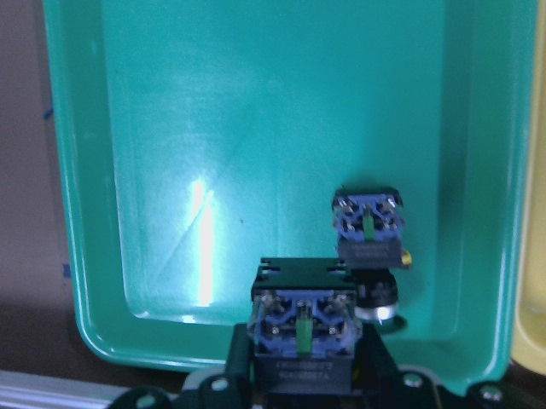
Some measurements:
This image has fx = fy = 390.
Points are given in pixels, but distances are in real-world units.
Input: Straight-line distance, the point at (280, 366) to the point at (232, 226)? Round it.
Output: 13 centimeters.
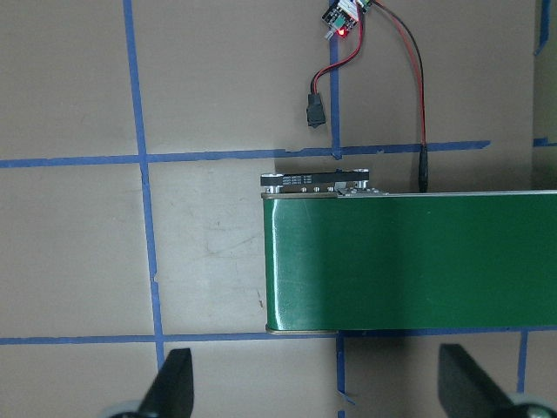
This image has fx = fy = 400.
Input: Straight-line distance, the point at (184, 202) to the point at (524, 135)? Round it.
Output: 43 centimeters.
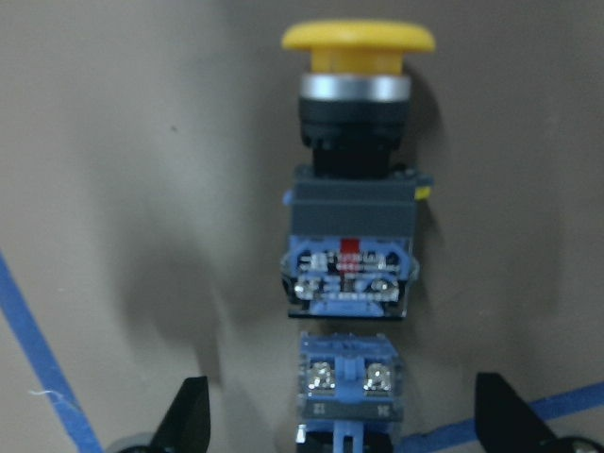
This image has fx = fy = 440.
Input: Straight-line distance, the point at (461, 154) to the point at (505, 328)? Round it.
Output: 6 centimeters.
